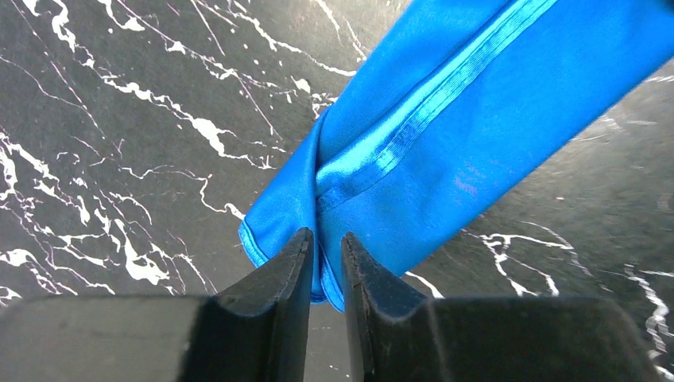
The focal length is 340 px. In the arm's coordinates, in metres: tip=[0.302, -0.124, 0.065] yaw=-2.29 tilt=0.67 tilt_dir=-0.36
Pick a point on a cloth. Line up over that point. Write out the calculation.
Cloth: pixel (490, 76)
Spot straight below the gripper: (337, 220)
Offset right in the image ≈ 0.064 m
Offset up in the image ≈ 0.067 m
Image right, in the arm's axes = (cos(yaw), sin(yaw)) = (cos(-2.29), sin(-2.29)) = (-0.659, -0.752)
Image up, in the arm's axes = (-sin(yaw), cos(yaw)) = (0.752, -0.659)
Move = offset right × image right + offset up × image up = 0.064 × (-0.659, -0.752) + 0.067 × (0.752, -0.659) = (0.008, -0.092) m
Target = tip + move = (0.302, -0.124) + (0.008, -0.092) = (0.310, -0.216) m
Length of the move = √(0.008² + (-0.092)²) = 0.092 m
Lined up already (within 0.02 m)? 0.092 ≥ 0.02, so no
